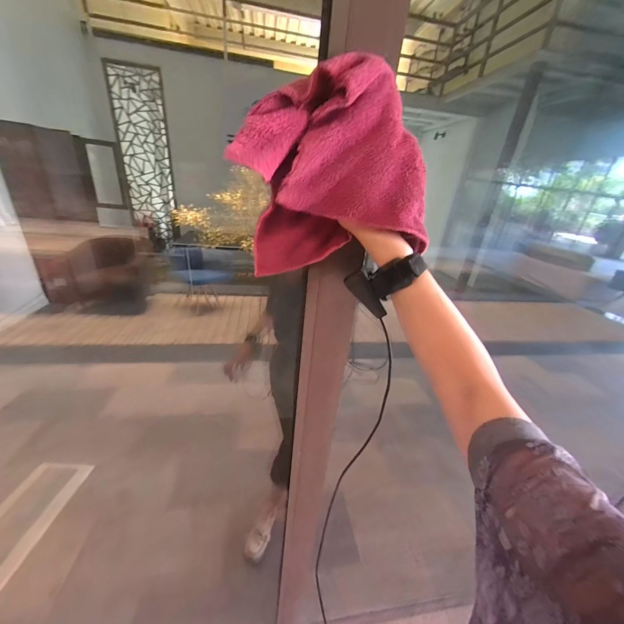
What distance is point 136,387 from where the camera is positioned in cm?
235.1

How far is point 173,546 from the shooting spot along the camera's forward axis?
122.1 centimetres

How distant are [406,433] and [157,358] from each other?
215.8 centimetres

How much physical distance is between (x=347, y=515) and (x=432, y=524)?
0.39 m

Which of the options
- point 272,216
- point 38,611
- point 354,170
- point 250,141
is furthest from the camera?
point 38,611

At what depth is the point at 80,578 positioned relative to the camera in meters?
1.11

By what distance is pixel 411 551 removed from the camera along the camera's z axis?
1216 mm

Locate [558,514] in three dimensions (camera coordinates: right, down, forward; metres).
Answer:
(0.175, 0.144, 0.190)

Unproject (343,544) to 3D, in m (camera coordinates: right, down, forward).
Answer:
(0.150, 1.098, 1.262)

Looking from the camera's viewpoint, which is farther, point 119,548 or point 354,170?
point 119,548

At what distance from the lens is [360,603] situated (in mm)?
1130

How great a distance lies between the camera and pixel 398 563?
120.4 centimetres

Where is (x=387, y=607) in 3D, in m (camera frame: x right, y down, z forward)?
(0.314, 1.226, 1.108)

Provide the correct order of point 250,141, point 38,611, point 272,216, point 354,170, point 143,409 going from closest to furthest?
1. point 250,141
2. point 354,170
3. point 272,216
4. point 38,611
5. point 143,409

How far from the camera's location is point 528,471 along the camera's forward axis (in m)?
0.22

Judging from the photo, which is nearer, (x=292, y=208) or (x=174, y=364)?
(x=292, y=208)

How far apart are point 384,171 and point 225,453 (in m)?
1.68

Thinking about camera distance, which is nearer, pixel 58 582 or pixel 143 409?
pixel 58 582

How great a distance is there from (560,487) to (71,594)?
5.725 feet

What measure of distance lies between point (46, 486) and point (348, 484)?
1.38m

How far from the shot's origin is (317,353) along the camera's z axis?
453 millimetres

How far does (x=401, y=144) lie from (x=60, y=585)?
6.141 feet

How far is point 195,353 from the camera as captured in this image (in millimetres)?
2437
